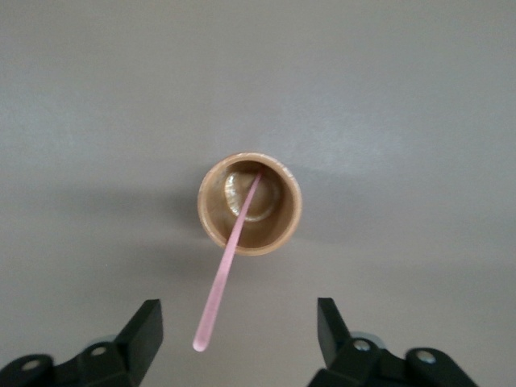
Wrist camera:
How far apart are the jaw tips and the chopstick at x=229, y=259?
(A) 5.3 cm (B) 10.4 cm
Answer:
(A)
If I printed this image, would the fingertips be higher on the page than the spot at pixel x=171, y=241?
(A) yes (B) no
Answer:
(B)
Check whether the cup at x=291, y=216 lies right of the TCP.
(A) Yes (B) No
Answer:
(A)
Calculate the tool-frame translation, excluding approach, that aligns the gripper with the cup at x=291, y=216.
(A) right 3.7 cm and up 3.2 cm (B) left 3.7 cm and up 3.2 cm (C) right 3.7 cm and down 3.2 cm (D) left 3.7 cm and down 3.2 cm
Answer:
(A)
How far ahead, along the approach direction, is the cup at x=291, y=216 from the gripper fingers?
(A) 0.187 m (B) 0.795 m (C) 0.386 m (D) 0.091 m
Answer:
(D)
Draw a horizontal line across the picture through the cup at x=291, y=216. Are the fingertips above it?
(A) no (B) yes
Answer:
(A)
